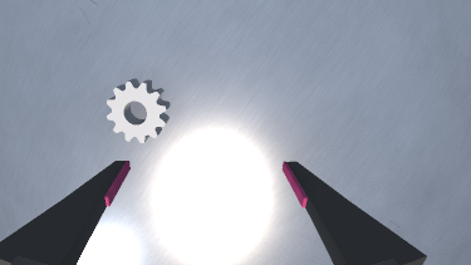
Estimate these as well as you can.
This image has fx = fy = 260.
The gear sits 4.9 cm from the gripper's fingertips.
The sideways correction needed to align the end effector with point (24,48) is 11.0 cm left.
To line up with point (111,263), the gripper must shift left.
The fingertips would come level with point (24,48) after a forward move of 1.1 cm.
